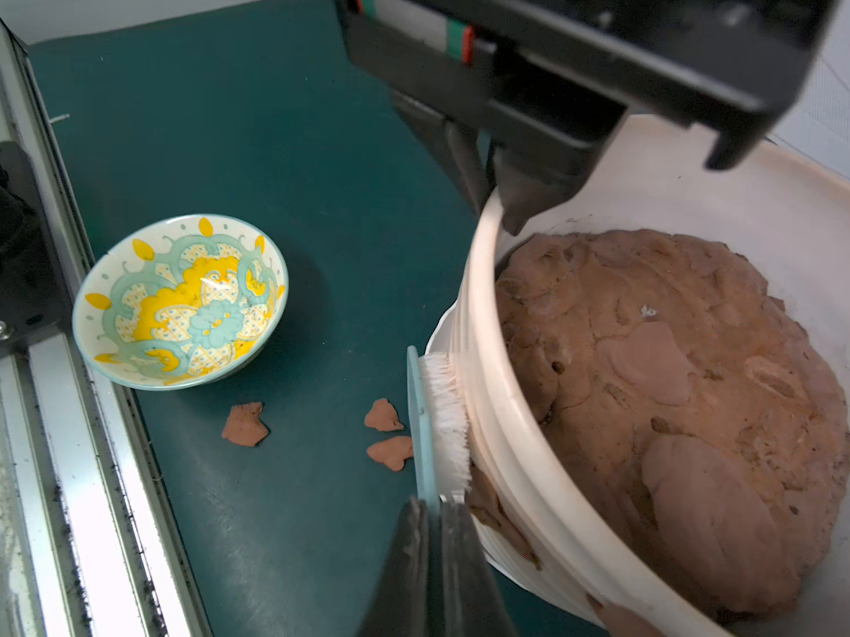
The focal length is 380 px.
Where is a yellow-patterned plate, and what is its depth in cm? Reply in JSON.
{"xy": [181, 298], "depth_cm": 29.7}
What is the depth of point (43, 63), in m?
0.42
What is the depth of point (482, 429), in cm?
11.5
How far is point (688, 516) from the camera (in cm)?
15.0
